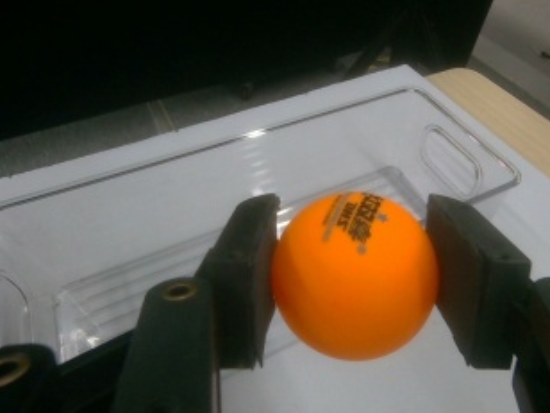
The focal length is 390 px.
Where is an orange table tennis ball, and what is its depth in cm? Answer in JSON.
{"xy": [352, 270], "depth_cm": 6.9}
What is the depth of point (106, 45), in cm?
97.2
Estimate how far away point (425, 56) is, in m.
1.346
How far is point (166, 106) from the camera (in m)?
1.421
